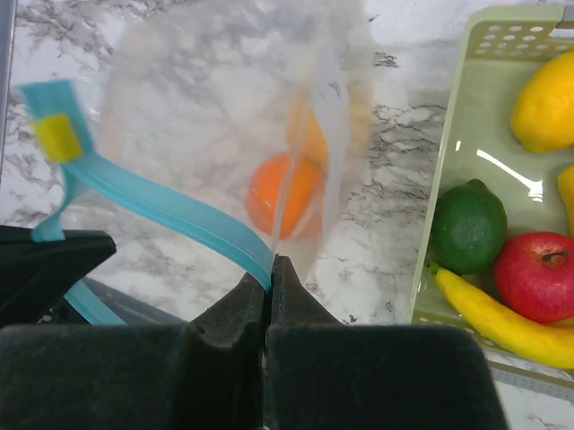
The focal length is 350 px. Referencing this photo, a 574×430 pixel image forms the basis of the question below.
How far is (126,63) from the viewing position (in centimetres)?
46.5

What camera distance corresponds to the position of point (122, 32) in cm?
46.1

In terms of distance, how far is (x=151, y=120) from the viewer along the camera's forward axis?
0.466 metres

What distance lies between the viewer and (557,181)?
334 millimetres

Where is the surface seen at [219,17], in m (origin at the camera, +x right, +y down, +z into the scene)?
(-0.085, -0.241, 0.419)

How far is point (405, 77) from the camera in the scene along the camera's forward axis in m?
0.367

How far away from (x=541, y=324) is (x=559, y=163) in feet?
0.505

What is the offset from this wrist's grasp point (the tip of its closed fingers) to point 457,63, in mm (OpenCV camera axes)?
(141, -144, 130)

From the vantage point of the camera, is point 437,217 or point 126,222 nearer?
point 437,217

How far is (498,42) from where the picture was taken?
300 millimetres

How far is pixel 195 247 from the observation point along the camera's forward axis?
467 millimetres

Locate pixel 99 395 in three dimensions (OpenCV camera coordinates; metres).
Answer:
(-0.016, 0.015, 0.029)

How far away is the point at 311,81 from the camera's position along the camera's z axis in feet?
1.308

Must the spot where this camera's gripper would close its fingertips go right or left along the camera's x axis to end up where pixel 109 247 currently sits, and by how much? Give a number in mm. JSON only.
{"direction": "left", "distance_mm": 104}

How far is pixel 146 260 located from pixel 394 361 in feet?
1.675

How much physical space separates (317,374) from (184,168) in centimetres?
46.1

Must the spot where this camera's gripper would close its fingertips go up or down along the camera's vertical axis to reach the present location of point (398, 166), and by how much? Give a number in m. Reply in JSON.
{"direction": "up", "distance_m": 0.075}

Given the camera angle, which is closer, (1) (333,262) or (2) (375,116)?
(2) (375,116)

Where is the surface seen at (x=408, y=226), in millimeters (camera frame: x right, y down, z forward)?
(130, 9, 384)

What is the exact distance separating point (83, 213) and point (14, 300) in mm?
373

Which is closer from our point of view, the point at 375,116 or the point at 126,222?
the point at 375,116

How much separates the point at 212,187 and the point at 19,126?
342mm

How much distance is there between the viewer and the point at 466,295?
0.313m

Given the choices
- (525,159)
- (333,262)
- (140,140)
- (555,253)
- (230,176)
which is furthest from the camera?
(140,140)

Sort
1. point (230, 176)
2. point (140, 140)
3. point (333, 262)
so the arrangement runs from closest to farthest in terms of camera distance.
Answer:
point (333, 262) < point (230, 176) < point (140, 140)

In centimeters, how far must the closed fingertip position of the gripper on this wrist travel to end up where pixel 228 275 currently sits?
32.2

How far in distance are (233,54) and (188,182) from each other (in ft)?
0.555
